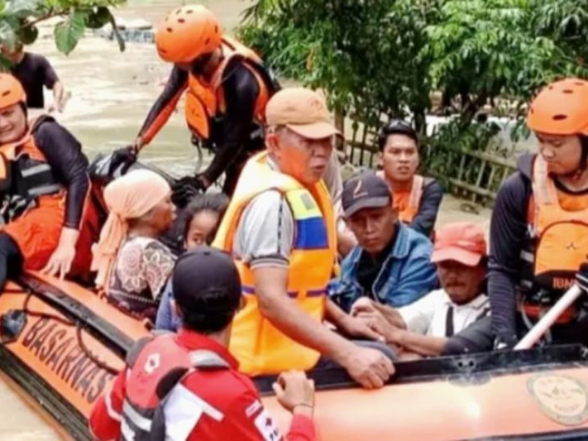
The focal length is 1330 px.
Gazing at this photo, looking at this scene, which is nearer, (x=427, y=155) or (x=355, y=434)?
(x=355, y=434)

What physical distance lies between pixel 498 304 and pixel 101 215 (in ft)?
7.85

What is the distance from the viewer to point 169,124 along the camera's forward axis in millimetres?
12095

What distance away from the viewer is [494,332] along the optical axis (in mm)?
4027

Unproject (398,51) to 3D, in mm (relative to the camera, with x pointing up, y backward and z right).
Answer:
(1124, -8874, 694)

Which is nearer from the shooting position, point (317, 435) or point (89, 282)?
point (317, 435)

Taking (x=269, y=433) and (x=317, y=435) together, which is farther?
(x=317, y=435)

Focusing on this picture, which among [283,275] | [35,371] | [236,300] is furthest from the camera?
[35,371]

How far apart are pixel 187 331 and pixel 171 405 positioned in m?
0.17

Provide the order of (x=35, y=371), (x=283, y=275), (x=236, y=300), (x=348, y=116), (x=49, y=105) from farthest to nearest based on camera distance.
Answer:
(x=348, y=116) > (x=49, y=105) > (x=35, y=371) > (x=283, y=275) > (x=236, y=300)

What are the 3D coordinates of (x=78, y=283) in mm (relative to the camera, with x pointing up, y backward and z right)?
(-268, -5681, -916)

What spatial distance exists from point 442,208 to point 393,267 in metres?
4.47

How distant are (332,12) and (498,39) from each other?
1344mm

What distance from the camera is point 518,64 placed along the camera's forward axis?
26.2ft

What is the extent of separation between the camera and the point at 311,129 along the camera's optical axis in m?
3.49

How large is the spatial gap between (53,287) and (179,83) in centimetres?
120

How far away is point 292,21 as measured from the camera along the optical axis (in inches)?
355

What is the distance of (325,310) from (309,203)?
59cm

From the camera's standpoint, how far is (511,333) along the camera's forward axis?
157 inches

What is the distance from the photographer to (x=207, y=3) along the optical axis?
18939mm

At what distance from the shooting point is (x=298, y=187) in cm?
349

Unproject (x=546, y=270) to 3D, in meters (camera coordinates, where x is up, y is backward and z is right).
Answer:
(-0.15, -3.95, 0.75)

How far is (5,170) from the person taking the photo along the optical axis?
566 cm
